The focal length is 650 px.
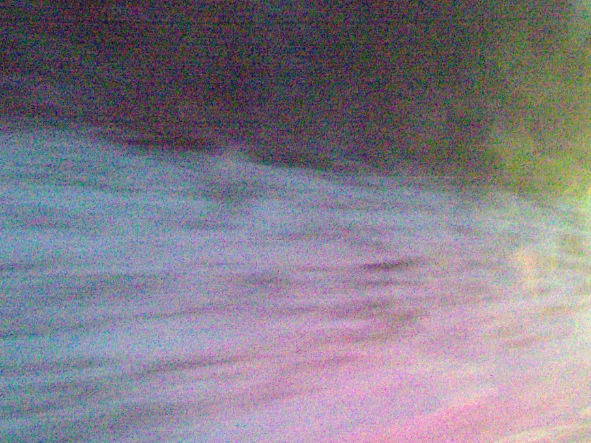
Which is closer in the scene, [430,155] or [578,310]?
[578,310]

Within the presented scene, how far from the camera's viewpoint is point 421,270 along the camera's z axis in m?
6.99

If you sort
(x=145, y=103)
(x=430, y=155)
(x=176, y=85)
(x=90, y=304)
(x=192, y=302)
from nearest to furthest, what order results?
(x=90, y=304), (x=192, y=302), (x=145, y=103), (x=176, y=85), (x=430, y=155)

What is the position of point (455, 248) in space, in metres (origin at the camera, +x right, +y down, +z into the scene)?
(1.86, 0.31, 7.69)

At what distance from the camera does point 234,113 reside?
8.06m

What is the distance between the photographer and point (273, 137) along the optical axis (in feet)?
26.6

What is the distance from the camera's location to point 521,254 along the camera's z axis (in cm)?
873

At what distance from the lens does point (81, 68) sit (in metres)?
6.94

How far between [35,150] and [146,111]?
1700 millimetres

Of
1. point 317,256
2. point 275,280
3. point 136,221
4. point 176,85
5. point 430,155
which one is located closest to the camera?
point 136,221

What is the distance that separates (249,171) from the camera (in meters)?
7.06

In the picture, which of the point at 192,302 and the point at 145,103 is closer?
the point at 192,302

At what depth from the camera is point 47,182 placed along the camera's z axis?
506cm

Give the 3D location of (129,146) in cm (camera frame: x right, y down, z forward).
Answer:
(-164, -71, 630)

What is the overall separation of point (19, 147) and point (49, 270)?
1566mm

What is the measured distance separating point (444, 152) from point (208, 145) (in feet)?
17.1

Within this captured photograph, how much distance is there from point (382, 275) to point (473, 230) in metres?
2.38

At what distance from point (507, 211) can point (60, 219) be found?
7.23 meters

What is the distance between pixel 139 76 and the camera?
716 centimetres

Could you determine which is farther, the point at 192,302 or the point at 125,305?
the point at 192,302

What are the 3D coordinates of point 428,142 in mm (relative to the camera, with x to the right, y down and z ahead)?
(2228, -1285, 11053)

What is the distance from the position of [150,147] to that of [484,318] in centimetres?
388

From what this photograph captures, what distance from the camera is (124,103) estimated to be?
6.84 meters
